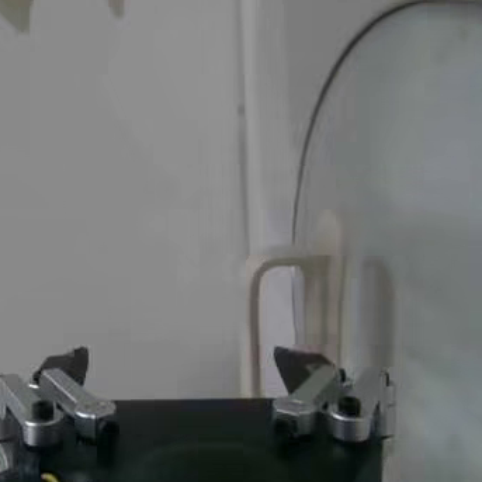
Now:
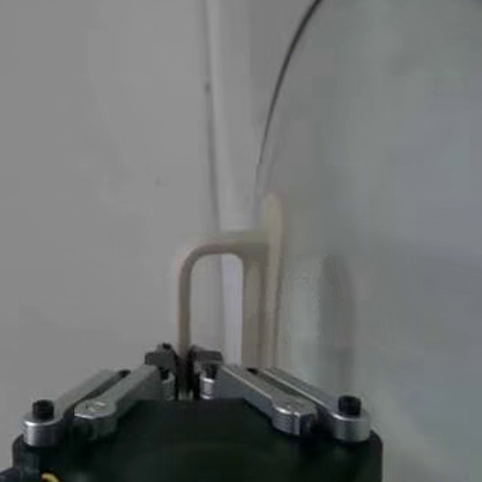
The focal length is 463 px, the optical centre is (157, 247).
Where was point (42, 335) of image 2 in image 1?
[75, 344]
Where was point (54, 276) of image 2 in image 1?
[87, 287]
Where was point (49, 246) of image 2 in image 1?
[84, 259]
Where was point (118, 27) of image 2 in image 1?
[156, 51]
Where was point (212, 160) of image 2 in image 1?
[244, 179]
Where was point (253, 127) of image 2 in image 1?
[289, 148]
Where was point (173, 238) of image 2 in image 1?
[204, 253]
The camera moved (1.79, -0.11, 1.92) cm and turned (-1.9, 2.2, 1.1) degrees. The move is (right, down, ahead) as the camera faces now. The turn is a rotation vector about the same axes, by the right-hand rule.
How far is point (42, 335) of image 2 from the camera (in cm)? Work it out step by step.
Match in image 1: (75, 344)
Lens distortion: small
Without the rotation = (75, 344) rotated by (1.9, -2.2, -1.1) degrees = (59, 330)
Shift in x = 59 − 42 = 17 px
Pixels from centre = 59 − 157 = -98 px
Depth = (focal length × move right − pixels from centre × move ahead) / shift = (463 × 1.79 − (-98) × 1.92) / 17 = (828.77 − (-188.16)) / 17 = 1016.93 / 17 = 59.8 cm
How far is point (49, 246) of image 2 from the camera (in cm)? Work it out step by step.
Match in image 1: (84, 259)
Lens distortion: small
Without the rotation = (84, 259) rotated by (1.9, -2.2, -1.1) degrees = (66, 245)
Shift in x = 66 − 49 = 17 px
Pixels from centre = 66 − 157 = -91 px
Depth = (focal length × move right − pixels from centre × move ahead) / shift = (463 × 1.79 − (-91) × 1.92) / 17 = (828.77 − (-174.72)) / 17 = 1003.49 / 17 = 59.0 cm
